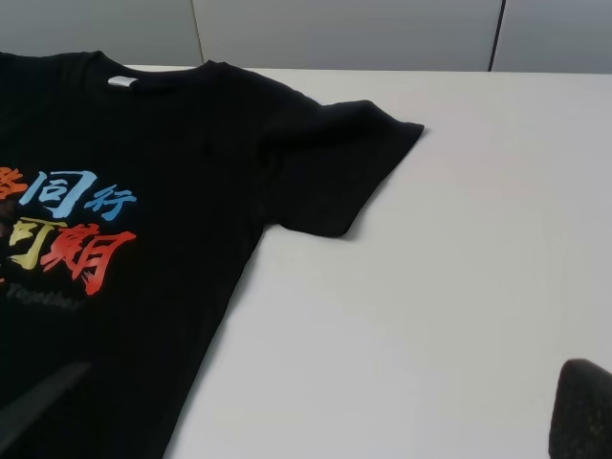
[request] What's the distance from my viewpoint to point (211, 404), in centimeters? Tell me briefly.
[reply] Looking through the camera, point (211, 404) is about 39.9 centimeters away.
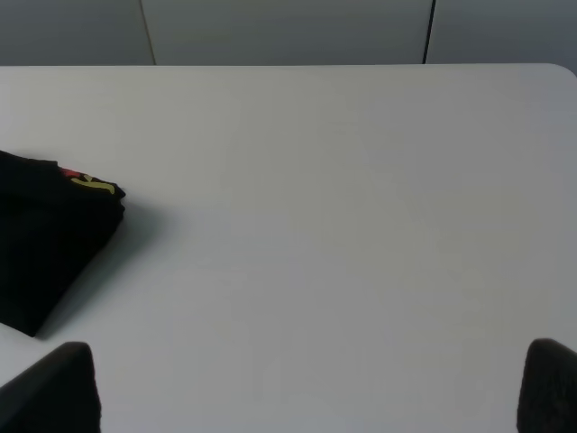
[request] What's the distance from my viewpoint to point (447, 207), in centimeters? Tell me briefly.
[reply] Looking through the camera, point (447, 207) is about 50.8 centimeters away.
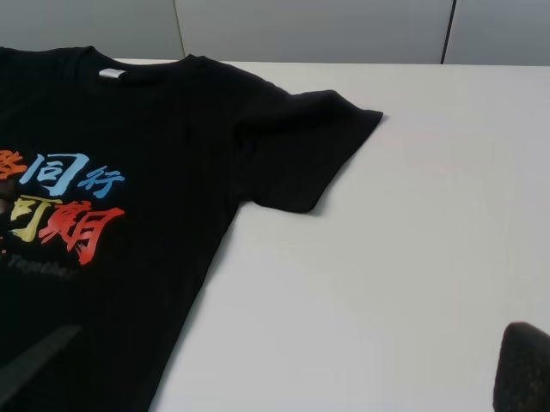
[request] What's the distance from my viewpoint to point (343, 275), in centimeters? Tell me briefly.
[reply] Looking through the camera, point (343, 275) is about 44.7 centimeters away.
